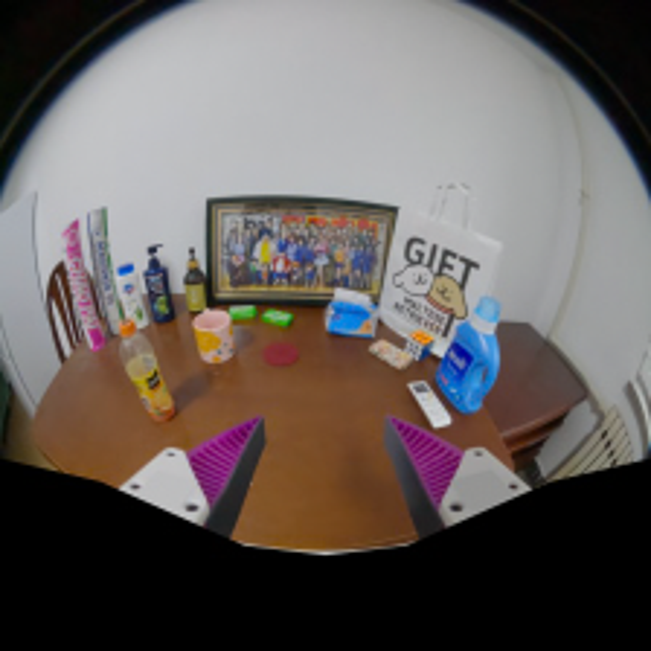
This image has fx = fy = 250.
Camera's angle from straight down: 59°
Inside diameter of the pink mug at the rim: 0.091 meters
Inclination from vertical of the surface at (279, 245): 11°
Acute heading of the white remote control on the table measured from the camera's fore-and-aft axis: 15°
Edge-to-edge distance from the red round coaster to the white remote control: 0.272 meters
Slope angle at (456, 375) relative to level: 87°
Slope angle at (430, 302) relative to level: 87°
